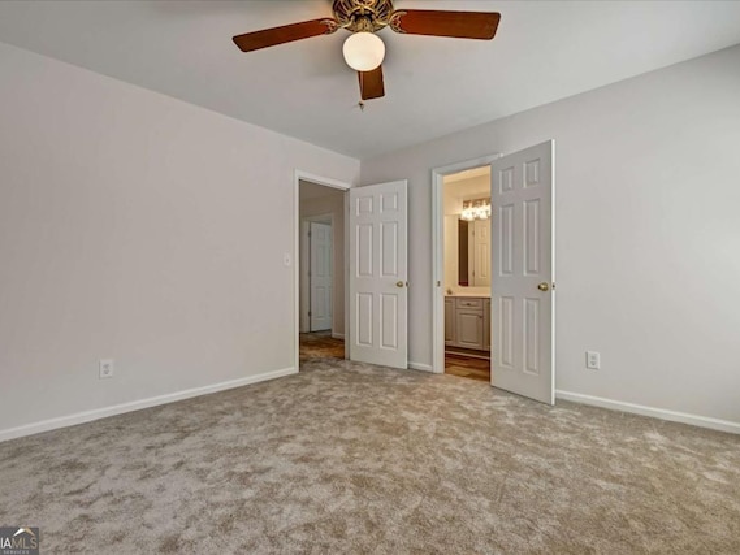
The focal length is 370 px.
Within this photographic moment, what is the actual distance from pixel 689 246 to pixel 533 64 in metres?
1.58

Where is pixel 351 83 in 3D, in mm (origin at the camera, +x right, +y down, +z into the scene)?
(-133, -1421, 2706)

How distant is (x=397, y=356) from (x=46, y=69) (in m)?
3.61

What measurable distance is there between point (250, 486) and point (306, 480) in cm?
25

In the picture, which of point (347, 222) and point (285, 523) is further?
point (347, 222)

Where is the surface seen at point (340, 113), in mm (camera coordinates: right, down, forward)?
(-260, -1426, 3210)

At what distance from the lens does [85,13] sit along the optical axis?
199 centimetres

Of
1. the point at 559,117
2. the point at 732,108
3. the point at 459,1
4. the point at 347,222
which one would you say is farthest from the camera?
the point at 347,222

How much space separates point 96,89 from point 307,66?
1483mm

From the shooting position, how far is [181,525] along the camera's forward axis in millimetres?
1416

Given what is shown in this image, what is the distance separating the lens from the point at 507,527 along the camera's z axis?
1405mm

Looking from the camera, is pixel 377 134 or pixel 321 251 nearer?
pixel 377 134

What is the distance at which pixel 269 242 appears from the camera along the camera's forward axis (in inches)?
142

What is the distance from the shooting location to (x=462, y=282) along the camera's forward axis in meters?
5.79

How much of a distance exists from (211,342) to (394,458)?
1.95 metres

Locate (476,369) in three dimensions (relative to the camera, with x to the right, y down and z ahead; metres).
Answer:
(1.16, 1.00, 3.99)

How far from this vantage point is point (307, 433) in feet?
7.43

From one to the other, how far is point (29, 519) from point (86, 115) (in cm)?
240

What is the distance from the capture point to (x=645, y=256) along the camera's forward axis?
2.58 meters

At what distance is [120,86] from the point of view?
8.78 ft

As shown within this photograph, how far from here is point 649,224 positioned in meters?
2.57

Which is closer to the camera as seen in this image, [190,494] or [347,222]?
[190,494]

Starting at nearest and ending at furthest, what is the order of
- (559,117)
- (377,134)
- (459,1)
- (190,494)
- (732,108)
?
(190,494) → (459,1) → (732,108) → (559,117) → (377,134)
